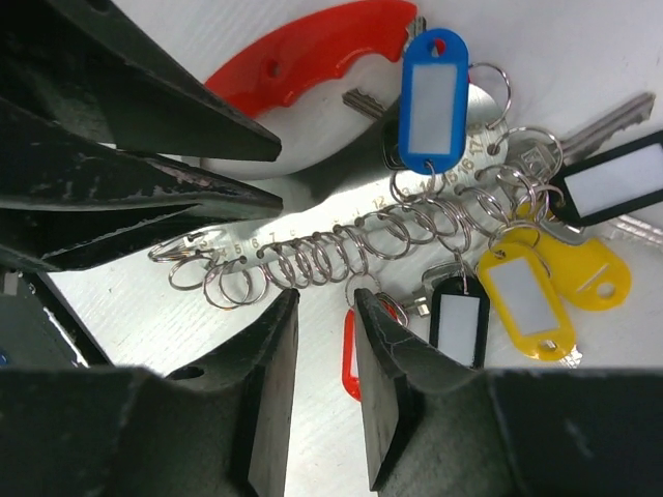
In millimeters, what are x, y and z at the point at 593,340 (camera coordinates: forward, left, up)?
(146, -95, -33)

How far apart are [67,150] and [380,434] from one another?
0.286ft

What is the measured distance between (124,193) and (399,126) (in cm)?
9.4

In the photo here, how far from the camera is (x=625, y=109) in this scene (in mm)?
132

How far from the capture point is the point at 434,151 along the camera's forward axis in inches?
5.57

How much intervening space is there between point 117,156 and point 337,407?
0.14 meters

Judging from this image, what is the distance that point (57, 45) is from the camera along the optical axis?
93 millimetres

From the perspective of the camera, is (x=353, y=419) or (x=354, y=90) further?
(x=353, y=419)

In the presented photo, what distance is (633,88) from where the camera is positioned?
0.428ft

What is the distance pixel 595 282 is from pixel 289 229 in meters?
0.12

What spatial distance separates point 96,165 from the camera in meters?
0.09

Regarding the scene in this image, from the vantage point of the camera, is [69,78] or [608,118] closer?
[69,78]

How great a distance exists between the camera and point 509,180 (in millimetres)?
146

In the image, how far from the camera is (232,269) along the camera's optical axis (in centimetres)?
19.1

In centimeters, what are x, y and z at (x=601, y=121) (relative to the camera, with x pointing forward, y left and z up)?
(13.4, -9.1, 4.3)

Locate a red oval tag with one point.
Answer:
[350,358]

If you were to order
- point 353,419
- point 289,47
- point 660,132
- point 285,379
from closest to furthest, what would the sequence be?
point 285,379 < point 660,132 < point 289,47 < point 353,419

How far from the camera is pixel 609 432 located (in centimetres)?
3.0
